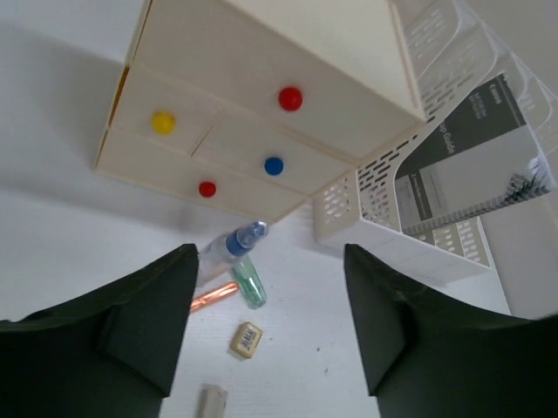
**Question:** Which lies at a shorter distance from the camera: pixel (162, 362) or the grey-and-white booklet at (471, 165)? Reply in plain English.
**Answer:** Should be pixel (162, 362).

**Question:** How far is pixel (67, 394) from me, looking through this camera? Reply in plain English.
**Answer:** 6.3 cm or so.

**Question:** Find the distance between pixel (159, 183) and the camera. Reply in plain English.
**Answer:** 37.5 cm.

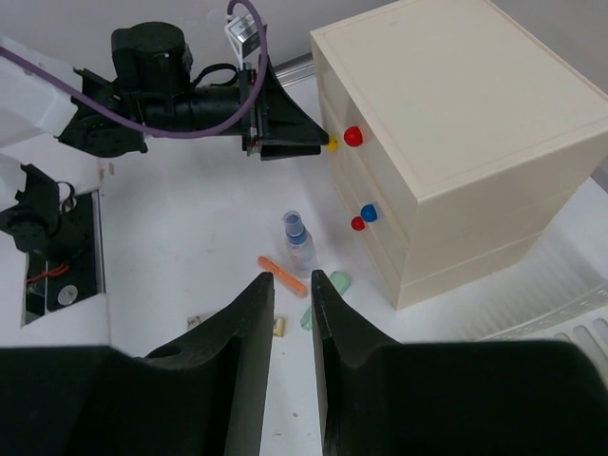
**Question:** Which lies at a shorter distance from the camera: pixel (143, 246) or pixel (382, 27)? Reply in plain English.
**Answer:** Should be pixel (382, 27).

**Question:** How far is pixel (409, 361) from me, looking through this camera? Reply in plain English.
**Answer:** 3.3 cm or so.

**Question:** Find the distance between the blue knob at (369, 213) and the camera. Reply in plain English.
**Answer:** 39.3 cm.

